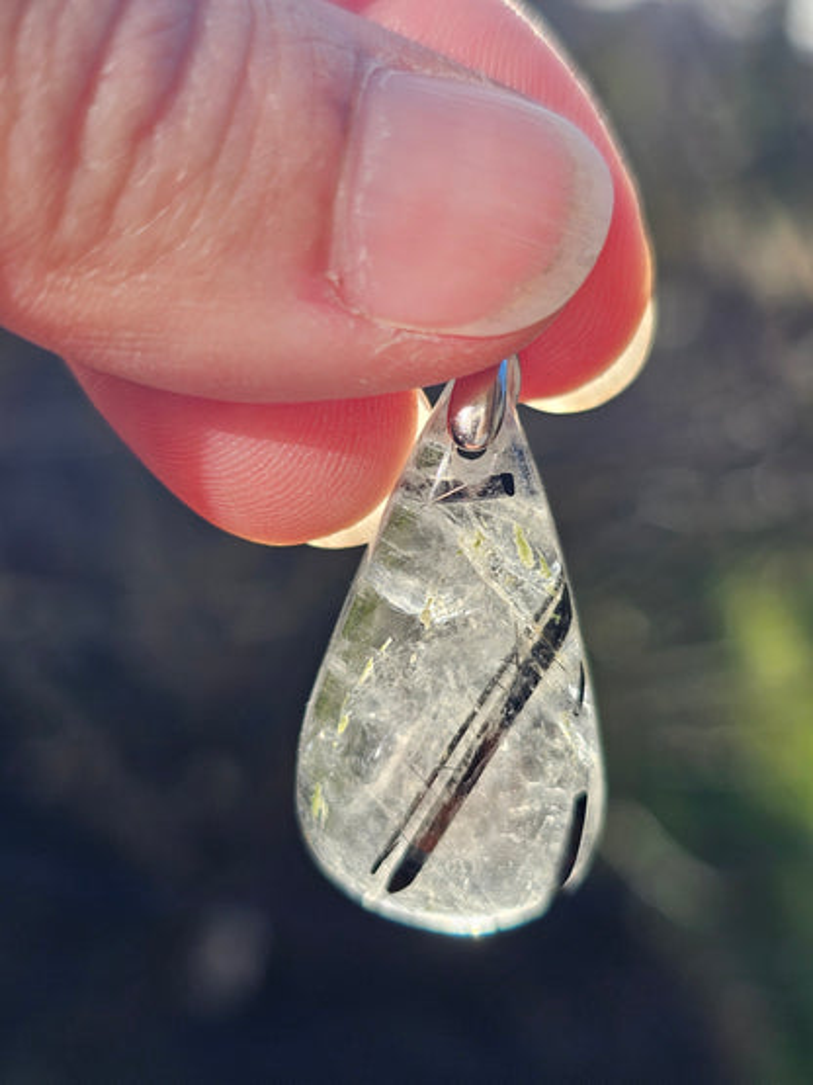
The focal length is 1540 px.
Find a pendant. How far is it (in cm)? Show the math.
Position in the image: (458, 693)
Opposite edges: (442, 931), (477, 376)
Span in pixels = sqrt((477 - 442)^2 + (931 - 376)^2) = 556 px
Actual span ≈ 2.9 cm
Depth = focal length * actual span / span in pixels = 1540 * 2.9 / 556 = 8.0 cm
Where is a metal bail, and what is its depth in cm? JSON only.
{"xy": [481, 405], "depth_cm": 8.0}
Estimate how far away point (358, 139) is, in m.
0.071
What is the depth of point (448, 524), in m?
0.080
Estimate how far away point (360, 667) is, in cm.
8.0
